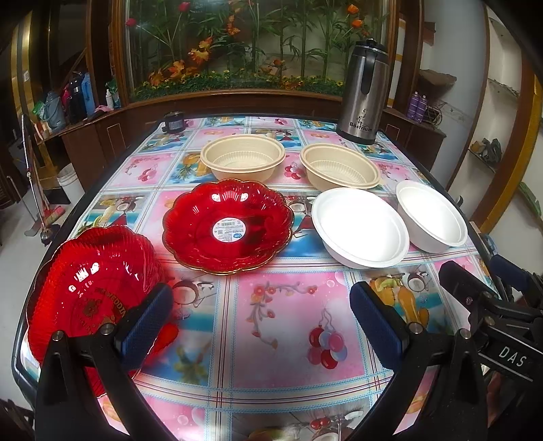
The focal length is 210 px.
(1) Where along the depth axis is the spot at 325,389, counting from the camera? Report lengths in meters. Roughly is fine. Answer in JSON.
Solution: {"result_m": 0.13}
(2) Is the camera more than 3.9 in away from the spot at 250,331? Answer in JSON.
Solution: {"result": true}
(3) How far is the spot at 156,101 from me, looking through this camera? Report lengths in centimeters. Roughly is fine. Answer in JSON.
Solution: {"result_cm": 99}
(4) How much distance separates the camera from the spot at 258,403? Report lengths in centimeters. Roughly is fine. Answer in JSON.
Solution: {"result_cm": 12}
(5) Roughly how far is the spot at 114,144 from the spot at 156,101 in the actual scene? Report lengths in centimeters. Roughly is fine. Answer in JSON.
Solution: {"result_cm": 41}
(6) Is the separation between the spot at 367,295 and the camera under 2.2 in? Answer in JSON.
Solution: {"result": false}
